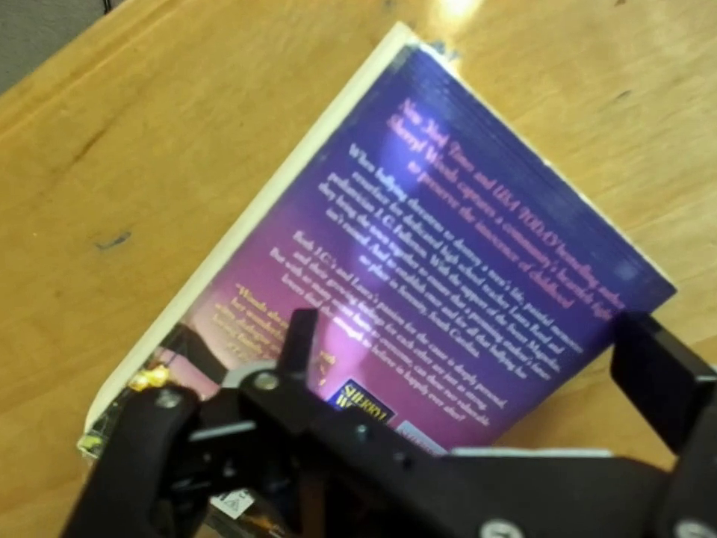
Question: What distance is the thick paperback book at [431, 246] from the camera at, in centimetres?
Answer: 15 cm

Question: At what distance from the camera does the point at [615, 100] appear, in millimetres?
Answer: 165 mm

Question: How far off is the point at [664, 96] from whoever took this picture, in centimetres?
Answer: 16 cm

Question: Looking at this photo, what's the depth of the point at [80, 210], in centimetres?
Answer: 19 cm

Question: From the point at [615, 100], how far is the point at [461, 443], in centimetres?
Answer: 12 cm

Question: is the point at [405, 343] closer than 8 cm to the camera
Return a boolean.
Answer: false

